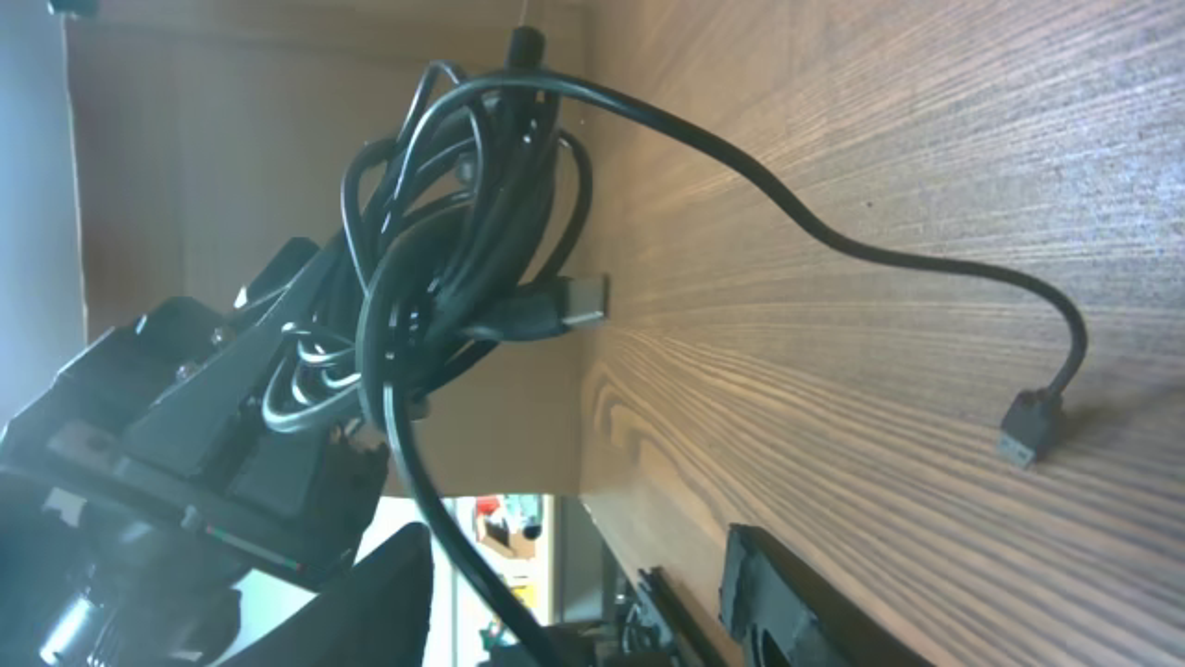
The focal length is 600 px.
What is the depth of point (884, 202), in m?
0.278
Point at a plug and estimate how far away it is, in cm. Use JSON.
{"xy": [1030, 428], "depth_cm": 20.5}
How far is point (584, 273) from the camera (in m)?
0.935
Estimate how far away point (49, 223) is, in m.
0.883
